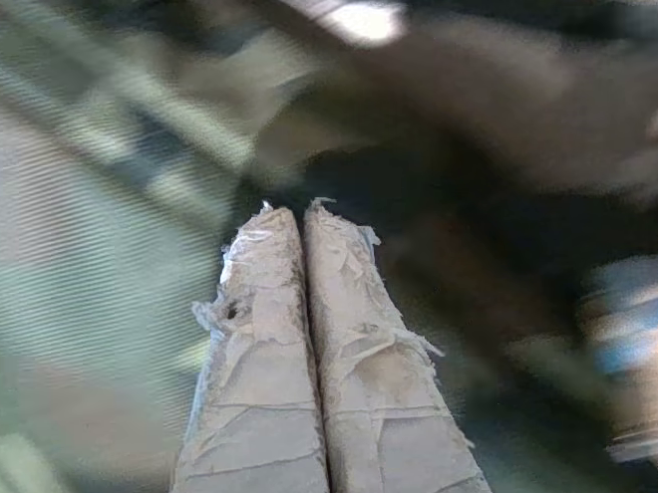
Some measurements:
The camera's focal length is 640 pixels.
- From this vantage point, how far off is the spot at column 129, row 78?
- ~159 mm
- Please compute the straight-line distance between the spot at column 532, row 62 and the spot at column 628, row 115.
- ~47 mm
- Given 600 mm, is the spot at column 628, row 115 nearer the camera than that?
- yes
